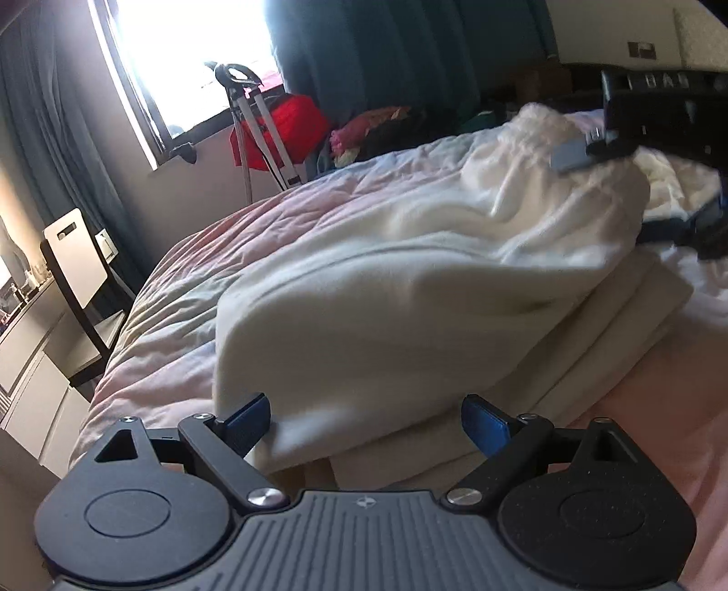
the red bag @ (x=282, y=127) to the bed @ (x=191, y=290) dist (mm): 984
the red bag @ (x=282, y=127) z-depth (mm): 1152
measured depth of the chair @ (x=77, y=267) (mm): 955
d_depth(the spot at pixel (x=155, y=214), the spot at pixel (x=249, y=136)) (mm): 411
